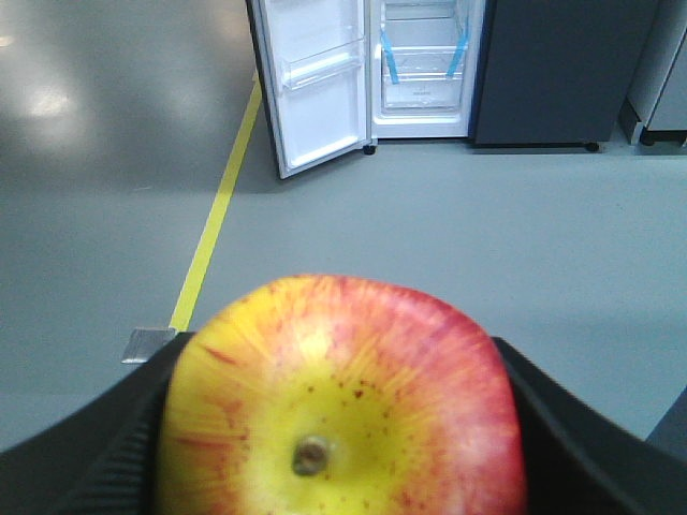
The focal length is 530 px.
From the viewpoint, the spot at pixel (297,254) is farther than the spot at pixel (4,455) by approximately 1.58 m.
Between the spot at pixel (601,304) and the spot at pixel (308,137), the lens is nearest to the spot at pixel (601,304).
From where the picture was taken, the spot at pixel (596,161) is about 1.90 m away.
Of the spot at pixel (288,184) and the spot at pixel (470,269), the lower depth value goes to the spot at pixel (470,269).
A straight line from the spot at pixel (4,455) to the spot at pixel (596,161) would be 2.08 m long.
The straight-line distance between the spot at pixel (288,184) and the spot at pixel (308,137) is 0.20 m.
